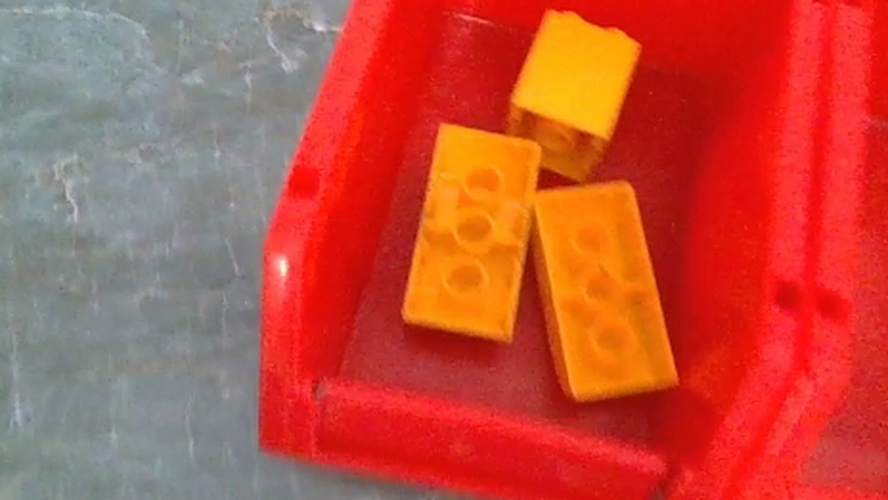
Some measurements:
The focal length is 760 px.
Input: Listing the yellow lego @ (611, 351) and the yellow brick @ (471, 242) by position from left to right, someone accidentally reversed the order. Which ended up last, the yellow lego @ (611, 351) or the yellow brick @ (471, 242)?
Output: the yellow brick
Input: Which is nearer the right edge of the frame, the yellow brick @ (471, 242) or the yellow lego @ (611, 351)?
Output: the yellow lego
